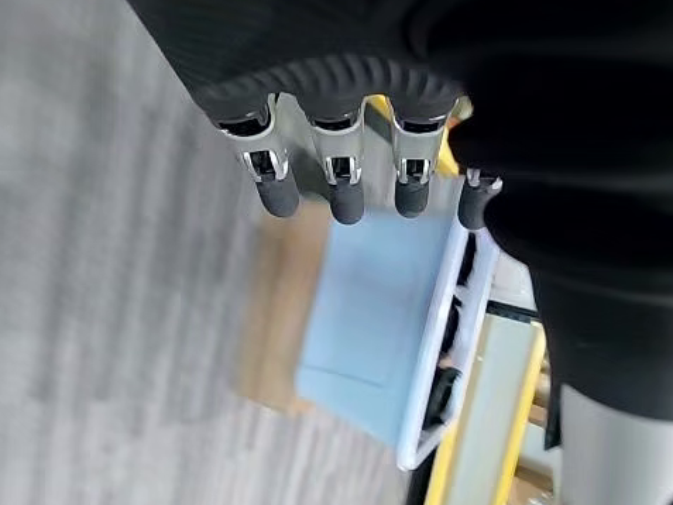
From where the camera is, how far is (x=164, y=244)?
72.3 cm

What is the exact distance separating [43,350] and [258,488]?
679 mm

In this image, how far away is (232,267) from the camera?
0.86 m

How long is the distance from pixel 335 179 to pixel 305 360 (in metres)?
0.73

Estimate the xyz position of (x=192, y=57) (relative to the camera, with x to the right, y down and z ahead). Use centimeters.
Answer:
(-2.7, -3.6, 9.0)

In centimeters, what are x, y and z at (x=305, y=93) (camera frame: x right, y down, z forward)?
(-0.6, -3.3, 9.8)

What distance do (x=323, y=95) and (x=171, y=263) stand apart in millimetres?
693

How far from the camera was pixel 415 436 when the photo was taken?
69.7 centimetres

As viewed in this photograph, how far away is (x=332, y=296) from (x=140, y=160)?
387 millimetres

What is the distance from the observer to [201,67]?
93 millimetres

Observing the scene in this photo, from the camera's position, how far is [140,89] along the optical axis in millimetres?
650

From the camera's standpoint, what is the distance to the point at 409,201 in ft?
0.61

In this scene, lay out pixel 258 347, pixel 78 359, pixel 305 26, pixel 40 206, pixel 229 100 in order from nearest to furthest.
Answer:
pixel 305 26 < pixel 229 100 < pixel 40 206 < pixel 78 359 < pixel 258 347

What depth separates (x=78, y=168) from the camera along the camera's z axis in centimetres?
59.8

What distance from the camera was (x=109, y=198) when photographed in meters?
0.64

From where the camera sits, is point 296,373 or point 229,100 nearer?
point 229,100

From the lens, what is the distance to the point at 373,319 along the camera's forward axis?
31.14 inches

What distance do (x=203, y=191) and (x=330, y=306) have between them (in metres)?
0.30

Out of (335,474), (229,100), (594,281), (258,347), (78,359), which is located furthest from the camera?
(335,474)

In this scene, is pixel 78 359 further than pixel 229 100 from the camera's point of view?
Yes

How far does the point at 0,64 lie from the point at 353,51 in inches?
23.04

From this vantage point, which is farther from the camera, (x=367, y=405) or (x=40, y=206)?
(x=367, y=405)

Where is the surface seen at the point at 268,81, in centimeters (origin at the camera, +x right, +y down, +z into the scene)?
(-1.3, -3.3, 9.4)
